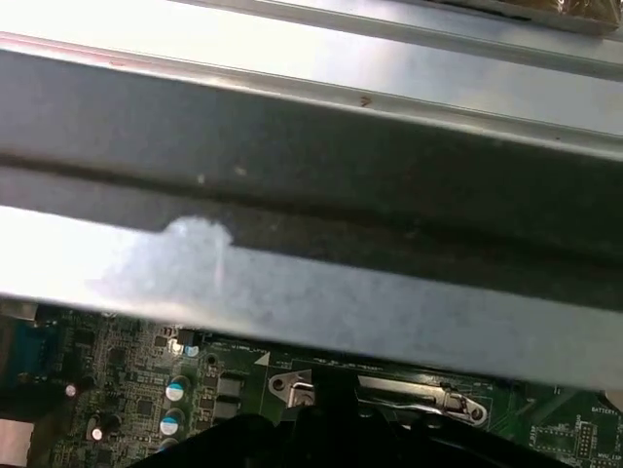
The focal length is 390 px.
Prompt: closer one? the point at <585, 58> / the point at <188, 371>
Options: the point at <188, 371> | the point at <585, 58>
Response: the point at <188, 371>

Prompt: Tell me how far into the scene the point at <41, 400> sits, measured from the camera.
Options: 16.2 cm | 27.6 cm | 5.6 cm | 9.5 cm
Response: 16.2 cm

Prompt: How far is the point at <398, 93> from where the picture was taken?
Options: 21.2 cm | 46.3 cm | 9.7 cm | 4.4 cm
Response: 21.2 cm

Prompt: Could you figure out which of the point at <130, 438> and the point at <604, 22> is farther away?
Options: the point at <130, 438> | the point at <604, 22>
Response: the point at <604, 22>

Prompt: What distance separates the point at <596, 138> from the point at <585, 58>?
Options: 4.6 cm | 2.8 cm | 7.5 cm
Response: 4.6 cm

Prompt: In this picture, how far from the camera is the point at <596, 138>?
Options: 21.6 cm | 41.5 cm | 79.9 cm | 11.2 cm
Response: 21.6 cm

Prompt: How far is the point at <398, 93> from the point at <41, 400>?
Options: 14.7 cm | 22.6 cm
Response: 22.6 cm

